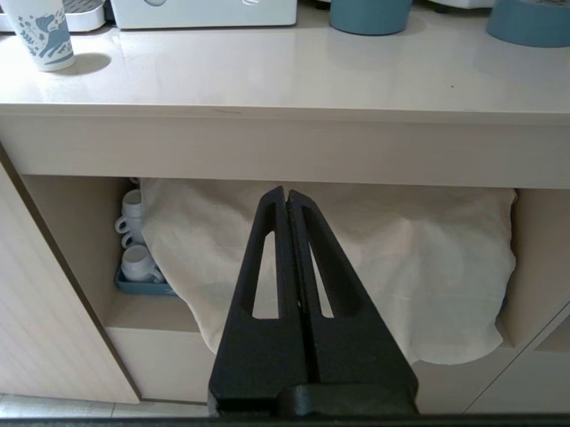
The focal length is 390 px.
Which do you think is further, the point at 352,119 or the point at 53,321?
the point at 53,321

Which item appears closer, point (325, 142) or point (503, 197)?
point (325, 142)

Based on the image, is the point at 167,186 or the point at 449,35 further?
the point at 167,186

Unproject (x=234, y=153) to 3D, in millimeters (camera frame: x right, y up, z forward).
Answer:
(-63, 74, 473)

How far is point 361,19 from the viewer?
585mm

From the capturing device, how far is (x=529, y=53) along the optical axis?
552mm

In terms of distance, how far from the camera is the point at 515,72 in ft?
1.65

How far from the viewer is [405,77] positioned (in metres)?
0.49

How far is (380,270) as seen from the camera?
28.98 inches

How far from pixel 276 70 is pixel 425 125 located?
19.4cm

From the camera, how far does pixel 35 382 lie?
0.95 metres

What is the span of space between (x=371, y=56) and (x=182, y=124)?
0.909 feet

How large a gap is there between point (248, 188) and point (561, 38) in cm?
53.5

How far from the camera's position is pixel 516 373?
850 millimetres

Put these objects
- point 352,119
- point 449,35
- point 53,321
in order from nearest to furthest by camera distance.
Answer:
point 352,119
point 449,35
point 53,321

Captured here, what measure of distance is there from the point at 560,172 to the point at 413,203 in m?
0.26

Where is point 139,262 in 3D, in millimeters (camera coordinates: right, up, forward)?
(-307, -103, 794)

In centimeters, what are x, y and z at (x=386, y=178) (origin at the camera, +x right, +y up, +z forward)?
(12.6, 4.4, 49.9)

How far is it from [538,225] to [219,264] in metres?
0.59

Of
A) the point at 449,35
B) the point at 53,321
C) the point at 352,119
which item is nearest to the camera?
the point at 352,119

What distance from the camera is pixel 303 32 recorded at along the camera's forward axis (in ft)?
1.98

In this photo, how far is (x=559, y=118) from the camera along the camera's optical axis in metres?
0.44

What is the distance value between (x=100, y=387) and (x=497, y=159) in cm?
100.7
